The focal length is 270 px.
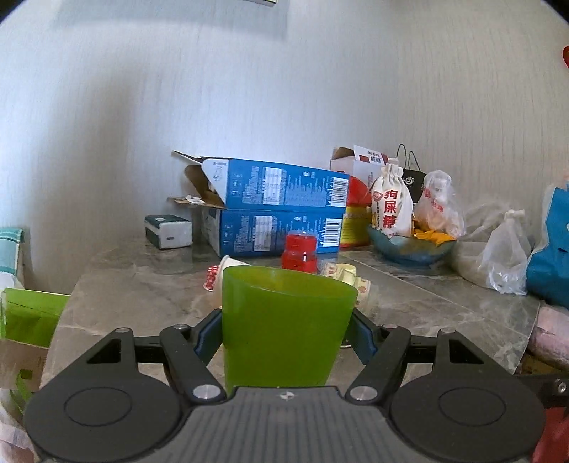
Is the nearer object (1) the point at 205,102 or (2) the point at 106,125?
(2) the point at 106,125

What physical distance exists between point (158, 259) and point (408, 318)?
0.463m

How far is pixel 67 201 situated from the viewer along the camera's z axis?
51.8cm

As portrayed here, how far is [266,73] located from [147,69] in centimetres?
36.6

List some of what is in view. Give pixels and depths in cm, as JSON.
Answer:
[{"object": "marble table", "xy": [444, 310], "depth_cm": 35.6}, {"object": "bowl", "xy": [412, 246], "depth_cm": 52.8}, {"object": "green plastic cup", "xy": [284, 328], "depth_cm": 10.5}]

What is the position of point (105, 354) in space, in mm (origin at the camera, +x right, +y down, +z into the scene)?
(-64, 36, 73)

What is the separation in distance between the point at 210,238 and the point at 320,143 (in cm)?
51.7

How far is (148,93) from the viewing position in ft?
1.808

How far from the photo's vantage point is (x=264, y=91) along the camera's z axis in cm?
70.5

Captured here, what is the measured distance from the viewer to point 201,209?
66.6 cm

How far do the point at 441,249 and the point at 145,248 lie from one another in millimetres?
676

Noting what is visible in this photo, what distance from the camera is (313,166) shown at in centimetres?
86.2

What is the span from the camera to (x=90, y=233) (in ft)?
1.884

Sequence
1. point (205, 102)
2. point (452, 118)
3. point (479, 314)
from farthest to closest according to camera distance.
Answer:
point (452, 118), point (205, 102), point (479, 314)

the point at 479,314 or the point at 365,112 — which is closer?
the point at 479,314

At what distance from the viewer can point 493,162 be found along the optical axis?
662 mm

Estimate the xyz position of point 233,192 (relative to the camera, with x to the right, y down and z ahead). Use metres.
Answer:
(-0.096, -0.114, 0.492)

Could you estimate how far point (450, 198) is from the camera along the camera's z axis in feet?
1.707
